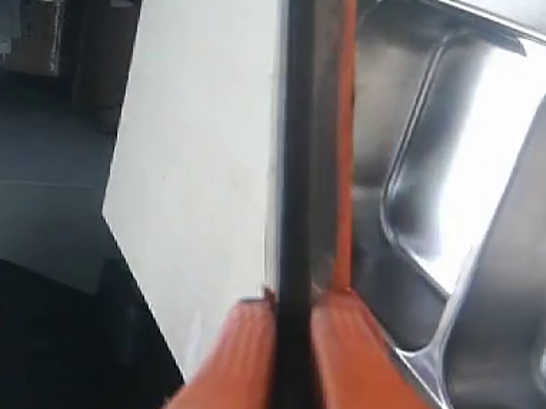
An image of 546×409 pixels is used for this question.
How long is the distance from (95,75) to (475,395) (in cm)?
184.6

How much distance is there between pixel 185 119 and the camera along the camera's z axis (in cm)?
72.9

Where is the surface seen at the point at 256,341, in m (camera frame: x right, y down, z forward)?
(-0.002, 0.019, 0.100)

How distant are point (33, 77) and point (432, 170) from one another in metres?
1.933

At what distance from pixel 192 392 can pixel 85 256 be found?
172.2cm

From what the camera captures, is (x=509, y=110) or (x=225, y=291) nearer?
(x=509, y=110)

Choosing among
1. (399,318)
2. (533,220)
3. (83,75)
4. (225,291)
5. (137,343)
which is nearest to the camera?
(533,220)

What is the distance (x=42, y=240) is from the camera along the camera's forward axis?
5.584 ft

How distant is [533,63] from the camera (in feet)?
1.006

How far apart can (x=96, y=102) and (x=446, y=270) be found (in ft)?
5.893

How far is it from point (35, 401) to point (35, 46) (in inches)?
37.94

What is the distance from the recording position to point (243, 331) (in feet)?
0.335

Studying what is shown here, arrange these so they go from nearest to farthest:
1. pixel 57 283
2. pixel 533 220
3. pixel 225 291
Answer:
pixel 533 220 → pixel 225 291 → pixel 57 283

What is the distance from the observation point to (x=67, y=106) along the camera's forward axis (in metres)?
2.263

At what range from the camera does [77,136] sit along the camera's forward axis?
2064 mm

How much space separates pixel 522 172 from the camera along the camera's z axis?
0.257 metres

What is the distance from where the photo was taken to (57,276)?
5.635 ft

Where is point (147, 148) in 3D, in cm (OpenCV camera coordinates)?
(-14.9, -6.8, 84.2)

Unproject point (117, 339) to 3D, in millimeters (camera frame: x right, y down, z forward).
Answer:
(-265, 230, 1240)

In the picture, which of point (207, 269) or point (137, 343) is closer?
point (207, 269)

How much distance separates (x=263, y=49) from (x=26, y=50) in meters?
1.595

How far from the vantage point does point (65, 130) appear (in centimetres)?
208.9
